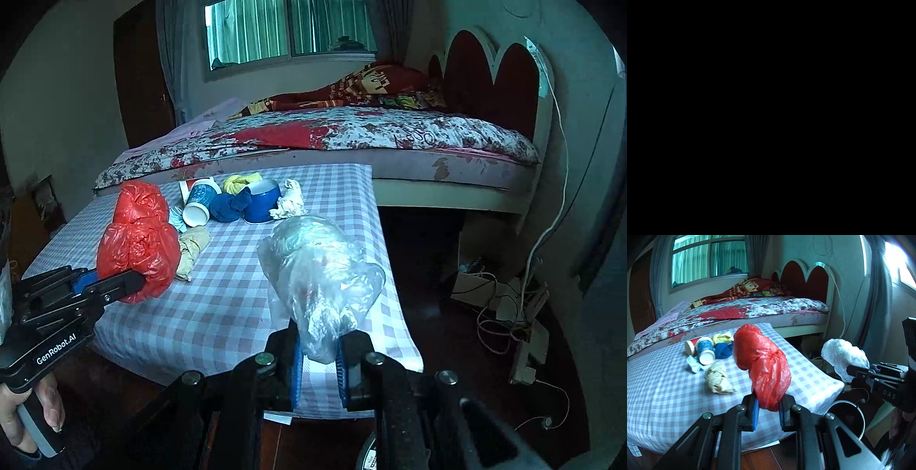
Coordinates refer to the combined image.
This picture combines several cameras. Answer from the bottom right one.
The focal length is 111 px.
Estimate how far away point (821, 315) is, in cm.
88.4
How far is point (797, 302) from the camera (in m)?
0.794
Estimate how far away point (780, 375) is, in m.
0.095
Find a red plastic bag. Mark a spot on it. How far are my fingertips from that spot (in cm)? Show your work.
Where the fingertips would meet: pixel (767, 386), depth ≈ 13.1 cm
Red plastic bag: pixel (766, 368), depth ≈ 9.4 cm
Ahead = object depth − fingertip depth = 9.4 − 13.1 = -3.7 cm
Right of the fingertips ≈ -0.1 cm
Down from the fingertips ≈ -2.6 cm
Total distance = √(ahead² + right² + down²) = √((-3.7)² + (-0.1)² + (-2.6)²) = 4.5 cm
